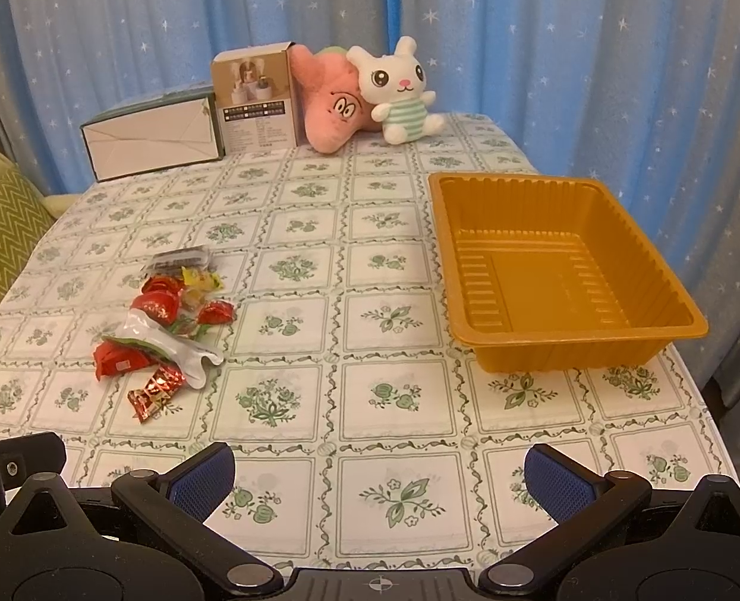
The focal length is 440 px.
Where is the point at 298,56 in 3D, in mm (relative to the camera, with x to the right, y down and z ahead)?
(-121, -417, 670)

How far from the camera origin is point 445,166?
652mm

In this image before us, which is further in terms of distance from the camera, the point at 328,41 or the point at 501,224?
the point at 328,41

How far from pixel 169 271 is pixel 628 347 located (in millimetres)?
460

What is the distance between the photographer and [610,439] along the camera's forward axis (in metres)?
0.289

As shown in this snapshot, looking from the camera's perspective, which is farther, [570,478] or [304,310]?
[304,310]

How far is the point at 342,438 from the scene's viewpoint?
12.20 inches

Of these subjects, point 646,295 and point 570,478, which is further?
point 646,295

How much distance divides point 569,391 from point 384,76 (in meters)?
0.569

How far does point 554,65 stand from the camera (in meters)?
0.809

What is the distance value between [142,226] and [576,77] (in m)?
0.892

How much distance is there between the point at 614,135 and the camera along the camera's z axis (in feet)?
2.750

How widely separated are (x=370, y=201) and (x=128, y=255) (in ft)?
1.073

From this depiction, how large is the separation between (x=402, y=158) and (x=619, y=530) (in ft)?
2.212

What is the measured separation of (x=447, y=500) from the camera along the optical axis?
0.877 ft

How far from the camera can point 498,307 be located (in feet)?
1.339

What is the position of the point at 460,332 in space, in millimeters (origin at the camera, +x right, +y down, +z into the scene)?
(61, 21, 296)

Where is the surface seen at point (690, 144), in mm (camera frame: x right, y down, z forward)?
(761, -397, 820)

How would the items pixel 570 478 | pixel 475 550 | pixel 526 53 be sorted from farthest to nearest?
pixel 526 53, pixel 475 550, pixel 570 478

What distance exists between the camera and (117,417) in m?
0.330

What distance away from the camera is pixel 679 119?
2.587 ft

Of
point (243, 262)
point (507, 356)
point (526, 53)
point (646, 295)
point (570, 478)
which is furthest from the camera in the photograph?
point (526, 53)

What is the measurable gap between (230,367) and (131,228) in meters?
0.347
